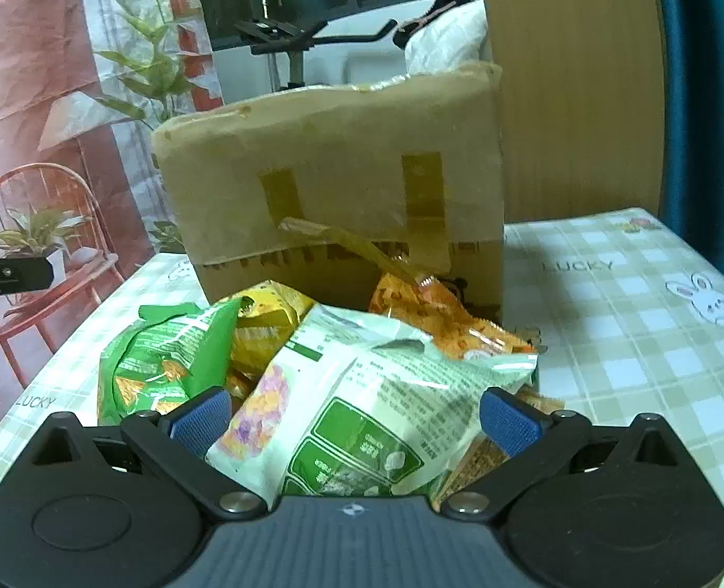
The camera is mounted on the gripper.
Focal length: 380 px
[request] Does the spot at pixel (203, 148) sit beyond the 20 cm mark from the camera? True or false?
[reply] true
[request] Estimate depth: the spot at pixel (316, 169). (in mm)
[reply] about 264 mm
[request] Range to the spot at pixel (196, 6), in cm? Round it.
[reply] about 87 cm
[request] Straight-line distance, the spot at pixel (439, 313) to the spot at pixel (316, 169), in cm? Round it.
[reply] about 13 cm
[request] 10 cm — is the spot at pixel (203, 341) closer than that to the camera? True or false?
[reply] false
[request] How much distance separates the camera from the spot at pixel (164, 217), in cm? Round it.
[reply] about 101 cm
